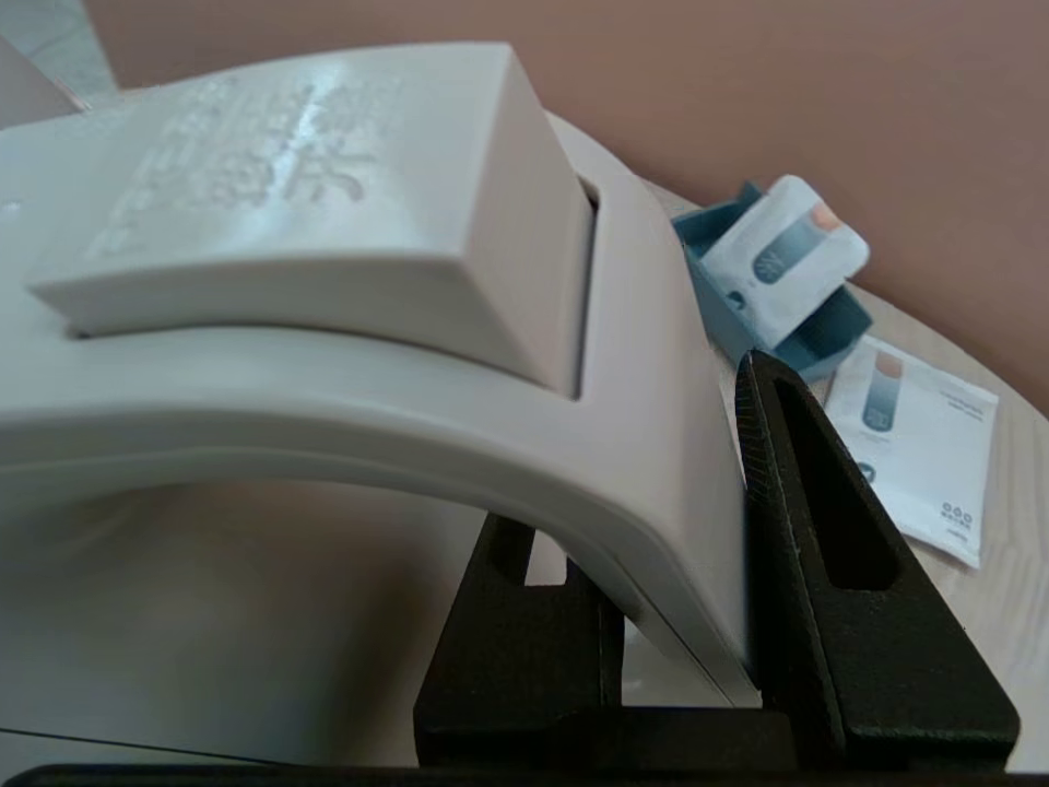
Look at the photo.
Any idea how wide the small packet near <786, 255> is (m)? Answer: Around 0.071 m across.
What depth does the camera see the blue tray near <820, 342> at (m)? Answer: Depth: 0.395 m.
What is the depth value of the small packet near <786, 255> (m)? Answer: The depth is 0.379 m.
